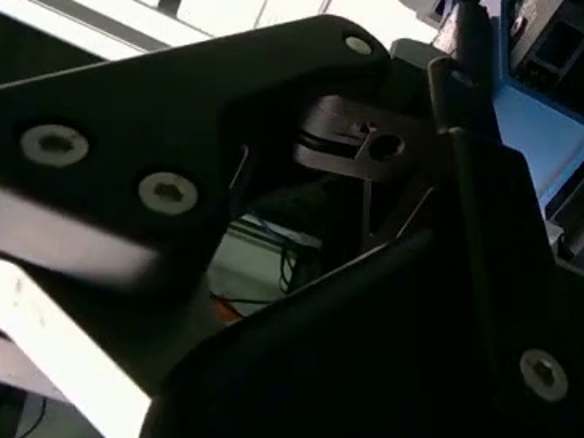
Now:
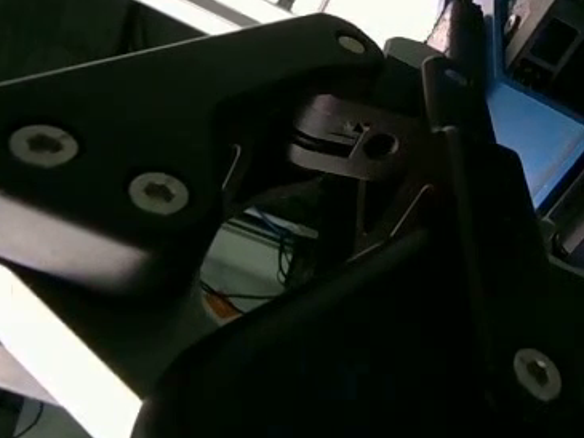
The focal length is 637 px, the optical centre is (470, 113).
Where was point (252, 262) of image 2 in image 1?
[255, 268]
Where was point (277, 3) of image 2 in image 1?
hidden
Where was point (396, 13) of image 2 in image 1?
hidden
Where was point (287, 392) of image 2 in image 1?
on the gripper
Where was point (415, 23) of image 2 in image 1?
hidden
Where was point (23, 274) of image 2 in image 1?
on the gripper
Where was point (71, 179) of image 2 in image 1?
on the gripper
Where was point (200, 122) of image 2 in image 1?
on the gripper
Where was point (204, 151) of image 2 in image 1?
on the gripper
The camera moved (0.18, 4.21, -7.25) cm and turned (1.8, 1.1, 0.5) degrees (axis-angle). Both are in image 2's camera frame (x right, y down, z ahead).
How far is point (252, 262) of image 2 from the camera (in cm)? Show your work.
Match in image 1: (255, 268)
Lens distortion: small
Without the rotation = (255, 268) rotated by (-1.8, -1.1, -0.5) degrees = (241, 292)
Disparity in y = 292 - 262 = 30 px
Pixels from centre = 292 - 113 = 179 px
Depth = (focal length * move down - pixels from centre * move ahead) / disparity = (637 * 4.21 - 179 * (-7.25)) / 30 = (2681.77 - (-1297.75)) / 30 = 3979.52 / 30 = 132.7 cm
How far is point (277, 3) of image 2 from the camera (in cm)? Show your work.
Match in image 1: hidden, so can't triangulate
Depth by eye ≈ 35.7 cm
